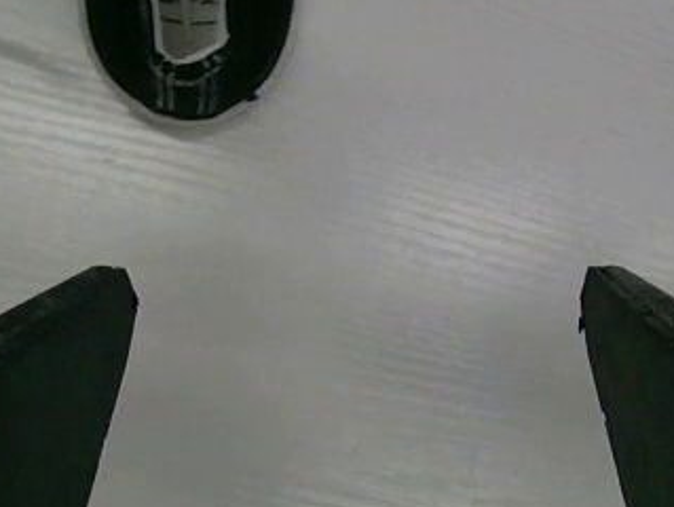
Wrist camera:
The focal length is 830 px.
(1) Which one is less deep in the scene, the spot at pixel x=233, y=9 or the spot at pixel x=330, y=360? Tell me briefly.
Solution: The spot at pixel x=233, y=9 sits closer.
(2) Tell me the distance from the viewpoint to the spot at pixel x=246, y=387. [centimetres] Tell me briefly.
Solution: Somewhere near 27.3 cm.
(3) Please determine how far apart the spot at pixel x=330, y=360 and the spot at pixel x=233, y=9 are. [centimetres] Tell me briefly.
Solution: roughly 12.5 cm
